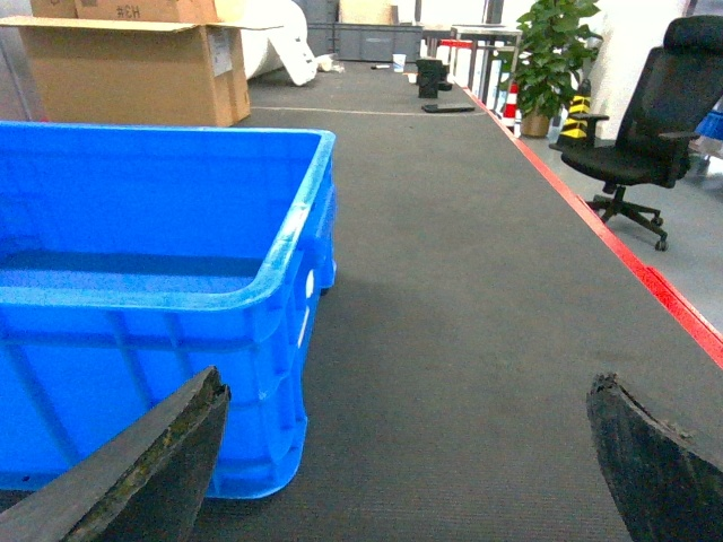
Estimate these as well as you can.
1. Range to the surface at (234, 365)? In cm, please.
24 cm
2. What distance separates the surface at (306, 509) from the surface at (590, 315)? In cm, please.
37 cm
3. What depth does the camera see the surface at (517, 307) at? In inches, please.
20 in
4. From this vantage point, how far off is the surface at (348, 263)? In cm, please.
60 cm
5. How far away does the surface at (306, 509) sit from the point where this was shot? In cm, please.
31 cm
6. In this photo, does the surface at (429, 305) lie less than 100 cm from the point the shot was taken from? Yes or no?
yes
